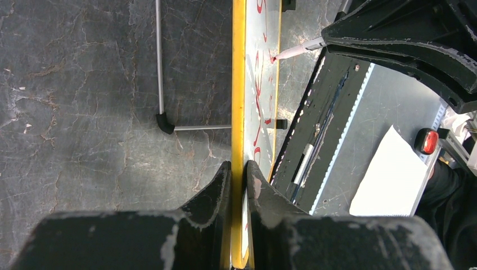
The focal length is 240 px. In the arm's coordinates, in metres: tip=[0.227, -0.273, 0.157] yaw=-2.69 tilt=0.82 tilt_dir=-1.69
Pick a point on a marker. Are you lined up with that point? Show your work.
Marker: at (313, 44)
Spot straight below the gripper: (174, 128)
Gap right in the picture ≈ 0.108 m
Gap up in the picture ≈ 0.084 m
Picture right, in the arm's axes = (cos(yaw), sin(yaw)) = (cos(-2.69), sin(-2.69)) = (-0.900, -0.436)
Picture up, in the arm's axes = (-sin(yaw), cos(yaw)) = (0.436, -0.900)
Move = gap right * picture right + gap up * picture up = 0.108 * (-0.900, -0.436) + 0.084 * (0.436, -0.900) = (-0.061, -0.123) m
New position = tip + move = (0.227, -0.273) + (-0.061, -0.123) = (0.166, -0.396) m
Length of the move = sqrt((-0.061)^2 + (-0.123)^2) = 0.137 m
Lined up (within 0.02 m)? 0.137 >= 0.02, so no
